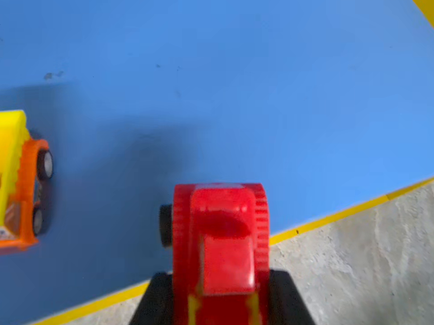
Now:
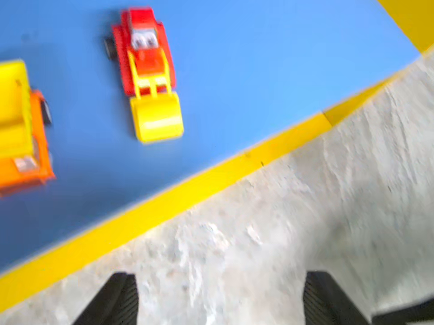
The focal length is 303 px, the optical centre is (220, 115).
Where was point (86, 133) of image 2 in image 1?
[84, 192]
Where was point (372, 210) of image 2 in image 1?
[431, 315]
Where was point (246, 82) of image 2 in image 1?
[280, 152]
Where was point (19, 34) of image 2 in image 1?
[42, 71]
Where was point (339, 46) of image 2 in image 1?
[405, 118]
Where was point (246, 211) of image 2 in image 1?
hidden
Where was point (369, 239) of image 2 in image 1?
out of view
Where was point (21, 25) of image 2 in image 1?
[46, 62]
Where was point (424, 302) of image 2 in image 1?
out of view
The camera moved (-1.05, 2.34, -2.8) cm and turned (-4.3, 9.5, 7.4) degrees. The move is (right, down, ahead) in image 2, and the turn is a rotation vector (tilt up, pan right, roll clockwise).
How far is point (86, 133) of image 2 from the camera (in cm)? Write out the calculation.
Match in image 1: (84, 192)
Lens distortion: small, but non-square pixels can throw off triangulation
Depth by eye ≈ 15.8 cm
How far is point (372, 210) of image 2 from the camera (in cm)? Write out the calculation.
Match in image 1: (431, 315)
Lens distortion: small, but non-square pixels can throw off triangulation
Depth by eye ≈ 34.1 cm
